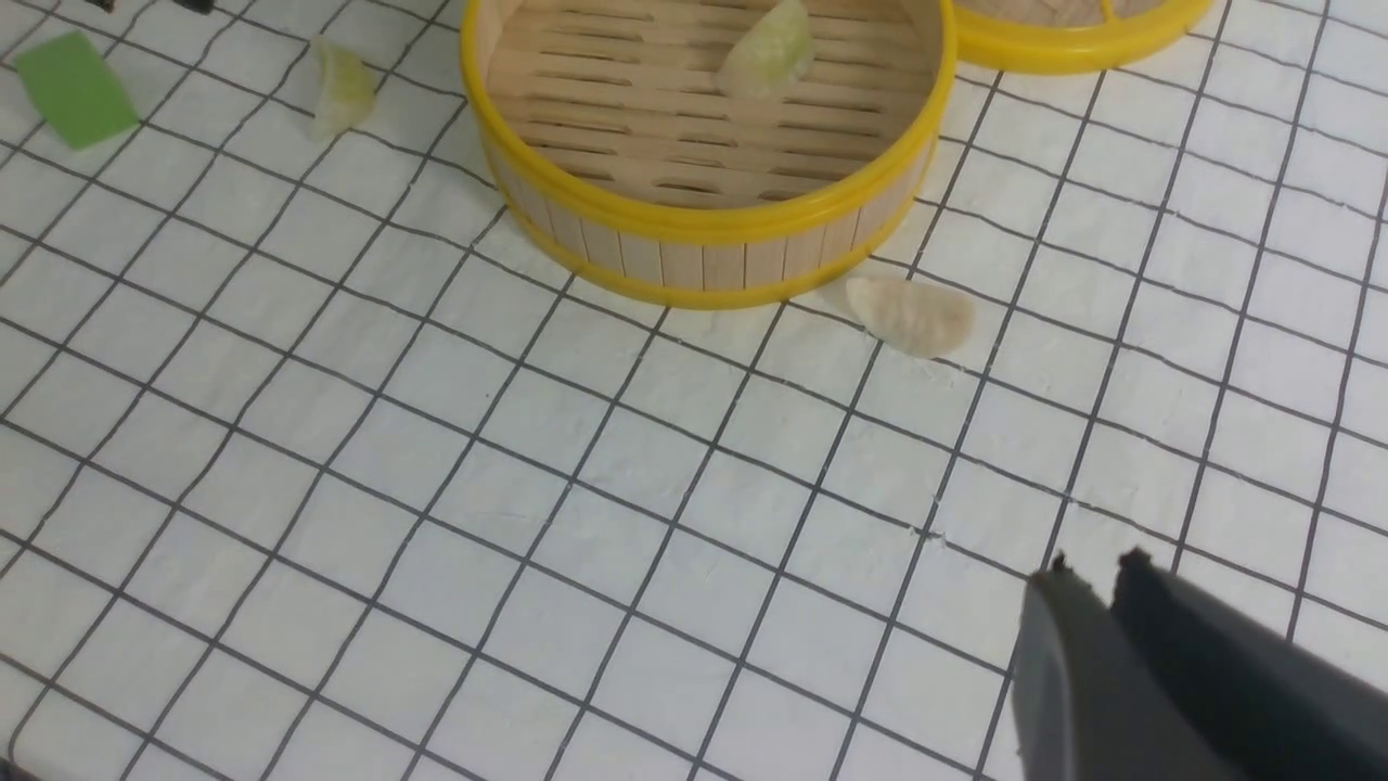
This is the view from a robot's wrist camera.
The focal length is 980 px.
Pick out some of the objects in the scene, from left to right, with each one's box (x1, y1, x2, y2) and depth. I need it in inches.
- green block: [14, 31, 139, 150], 18.7 in
- pale vegetable piece: [310, 36, 375, 140], 19.8 in
- yellow bamboo steamer basket: [461, 0, 956, 308], 18.4 in
- pale vegetable piece: [715, 0, 814, 100], 18.8 in
- pale vegetable piece: [845, 277, 975, 358], 17.1 in

